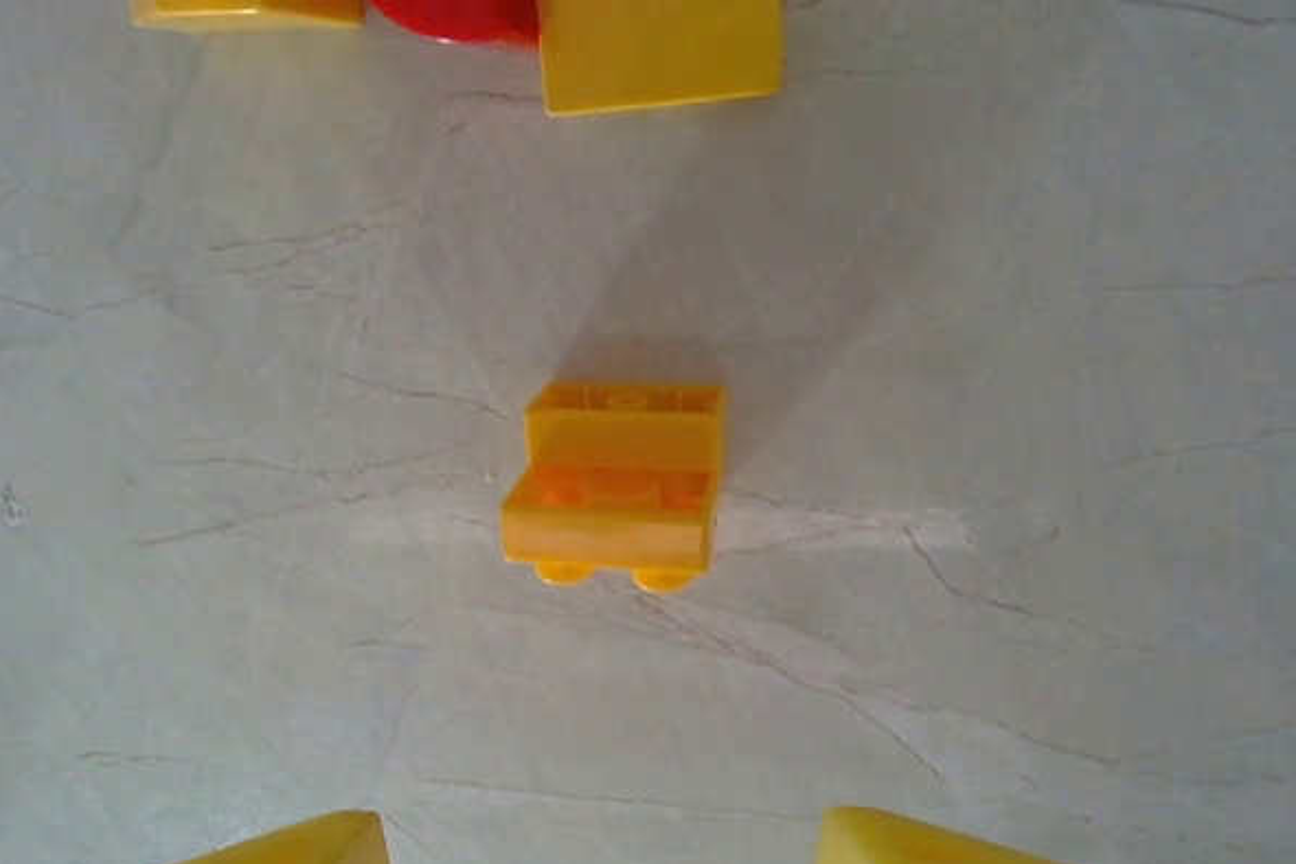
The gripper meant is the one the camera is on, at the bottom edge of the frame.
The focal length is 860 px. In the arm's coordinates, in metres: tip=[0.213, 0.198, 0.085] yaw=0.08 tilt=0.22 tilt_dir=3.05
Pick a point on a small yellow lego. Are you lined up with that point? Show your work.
Small yellow lego: pixel (617, 492)
Where the gripper would land: (682, 553)
Gap right in the picture ≈ -0.008 m
Gap up in the picture ≈ 0.020 m
Picture right, in the arm's axes = (cos(yaw), sin(yaw)) = (cos(0.08), sin(0.08)) = (0.997, 0.080)
Picture up, in the arm's axes = (-sin(yaw), cos(yaw)) = (-0.080, 0.997)
Move = gap right · picture right + gap up · picture up = -0.008 · (0.997, 0.080) + 0.020 · (-0.080, 0.997) = (-0.010, 0.019) m
Target = tip + move = (0.213, 0.198) + (-0.010, 0.019) = (0.203, 0.217) m
Distance to move = √((-0.010)² + 0.019²) = 0.021 m
Lined up (within 0.02 m)? 0.021 ≥ 0.02, so no
